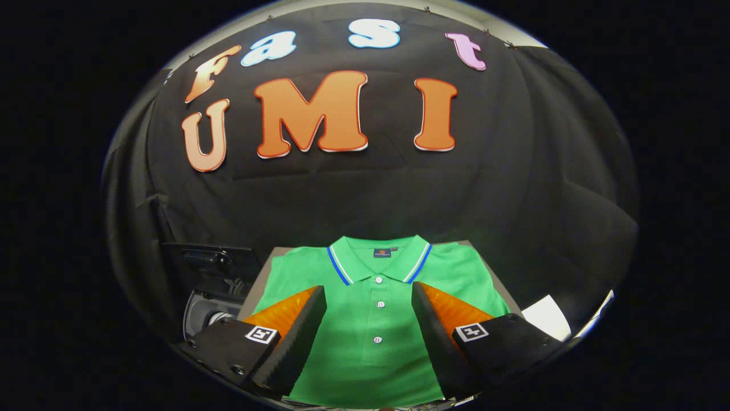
What's the distance to the spot at [333, 212] from the camera position?
Somewhere near 0.652 meters.
How far away from the viewer does the spot at [386, 211] sit?
Its depth is about 0.674 meters.
The spot at [463, 236] or the spot at [445, 96]: which one is nearer the camera?
Pretty sure it's the spot at [445, 96].
Answer this for the image: the spot at [472, 133] closer to the camera than the spot at [496, 222]? (Y/N)
Y.
Would you say the spot at [279, 199] sits under 1 meter away from the camera? (Y/N)
Y.
